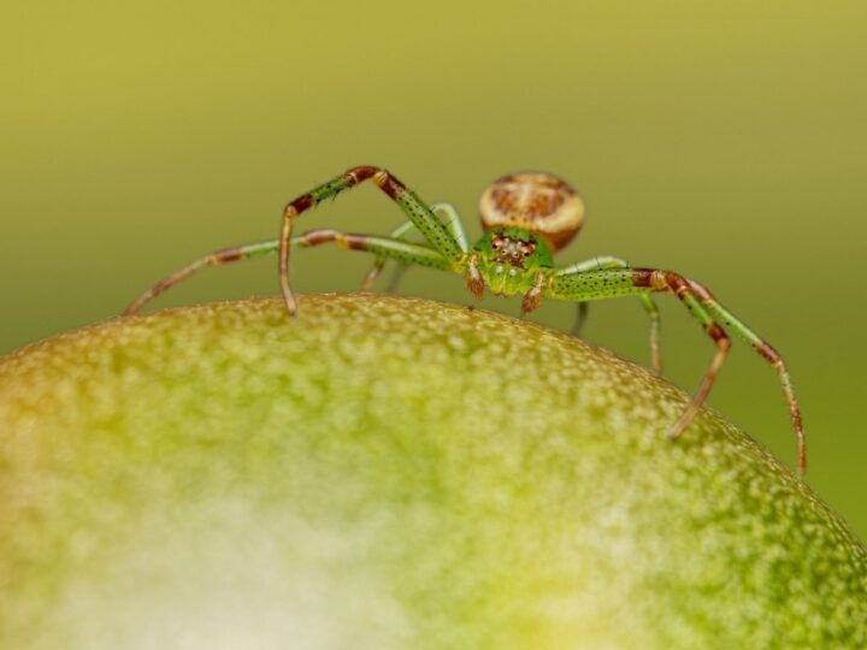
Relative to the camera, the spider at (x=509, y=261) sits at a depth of 4.4 centimetres.
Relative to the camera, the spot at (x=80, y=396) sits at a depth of 3.3 centimetres.
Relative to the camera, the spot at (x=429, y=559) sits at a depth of 3.1 centimetres.
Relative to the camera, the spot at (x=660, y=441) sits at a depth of 3.3 centimetres.
